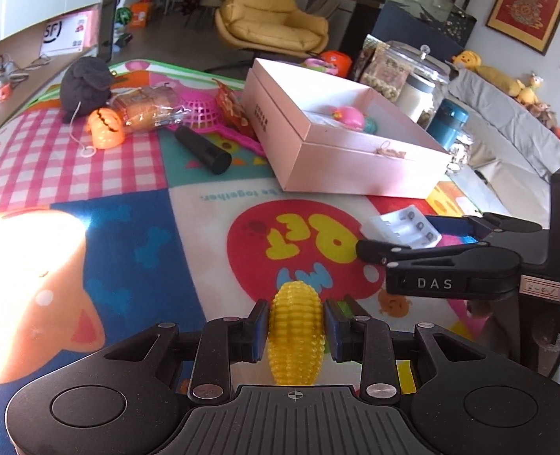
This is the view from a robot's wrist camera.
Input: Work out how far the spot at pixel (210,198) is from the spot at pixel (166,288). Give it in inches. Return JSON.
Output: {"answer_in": 3.7}
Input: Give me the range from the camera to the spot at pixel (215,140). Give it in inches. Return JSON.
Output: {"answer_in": 12.1}
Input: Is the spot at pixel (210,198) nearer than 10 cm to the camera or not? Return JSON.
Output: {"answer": false}
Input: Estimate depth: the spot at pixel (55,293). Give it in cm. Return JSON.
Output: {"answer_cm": 14.5}
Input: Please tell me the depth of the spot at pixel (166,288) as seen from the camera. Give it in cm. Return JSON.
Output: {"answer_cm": 17.4}
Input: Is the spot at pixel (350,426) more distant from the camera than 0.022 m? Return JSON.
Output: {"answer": true}
